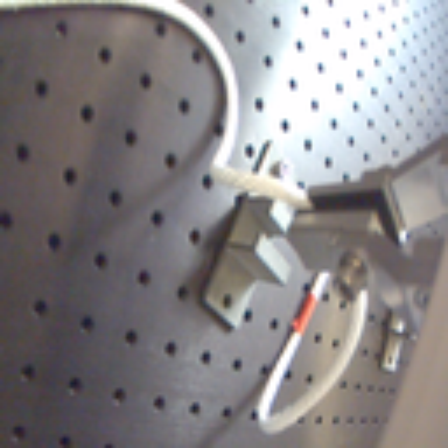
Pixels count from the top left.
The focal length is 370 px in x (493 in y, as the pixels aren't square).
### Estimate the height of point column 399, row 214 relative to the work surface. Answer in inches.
4.7

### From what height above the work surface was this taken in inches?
6.9

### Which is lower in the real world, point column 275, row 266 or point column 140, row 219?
point column 140, row 219

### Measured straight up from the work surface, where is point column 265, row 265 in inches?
1.0

